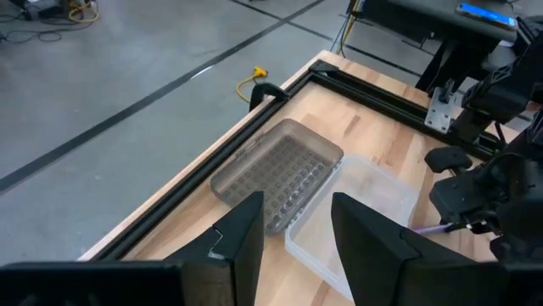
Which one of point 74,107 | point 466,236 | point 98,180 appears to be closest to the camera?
point 466,236

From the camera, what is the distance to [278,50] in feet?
8.161

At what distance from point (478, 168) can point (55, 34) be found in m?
2.896

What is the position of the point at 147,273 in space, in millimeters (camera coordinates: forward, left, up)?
(34, 16, -15)

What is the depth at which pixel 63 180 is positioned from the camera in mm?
1344

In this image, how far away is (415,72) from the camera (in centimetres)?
261.0

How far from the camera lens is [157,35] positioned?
237.2cm

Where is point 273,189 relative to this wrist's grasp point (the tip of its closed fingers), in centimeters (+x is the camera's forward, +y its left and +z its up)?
(33.8, 1.0, -3.5)

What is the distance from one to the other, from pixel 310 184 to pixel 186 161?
1.184 metres

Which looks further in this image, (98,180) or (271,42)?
(271,42)

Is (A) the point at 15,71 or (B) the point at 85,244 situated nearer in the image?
(B) the point at 85,244

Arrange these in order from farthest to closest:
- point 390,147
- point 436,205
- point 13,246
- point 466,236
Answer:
point 13,246, point 390,147, point 466,236, point 436,205

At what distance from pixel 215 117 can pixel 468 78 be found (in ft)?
4.524

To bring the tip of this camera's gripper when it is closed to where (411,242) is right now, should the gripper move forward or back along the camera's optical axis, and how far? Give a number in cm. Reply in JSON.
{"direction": "back", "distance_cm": 4.4}

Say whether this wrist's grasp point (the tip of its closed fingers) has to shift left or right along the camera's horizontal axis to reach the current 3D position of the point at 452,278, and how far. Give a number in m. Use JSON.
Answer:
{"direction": "right", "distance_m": 0.019}

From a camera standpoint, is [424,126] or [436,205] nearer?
[436,205]

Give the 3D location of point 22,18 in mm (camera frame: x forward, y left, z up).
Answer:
(2266, 2089, 1141)

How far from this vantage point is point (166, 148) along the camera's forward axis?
1.567 metres

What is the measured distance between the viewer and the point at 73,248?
1138 millimetres

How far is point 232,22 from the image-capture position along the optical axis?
8.971 ft

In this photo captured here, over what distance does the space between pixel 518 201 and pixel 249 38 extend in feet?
8.546

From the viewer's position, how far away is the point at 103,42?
7.211 feet

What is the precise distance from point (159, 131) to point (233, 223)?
5.630 ft

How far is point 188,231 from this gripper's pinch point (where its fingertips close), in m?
0.315

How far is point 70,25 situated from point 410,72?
304.4 centimetres

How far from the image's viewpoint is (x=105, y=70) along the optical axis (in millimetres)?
1962

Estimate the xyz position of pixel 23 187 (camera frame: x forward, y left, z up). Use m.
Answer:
(1.292, 1.191, -0.150)
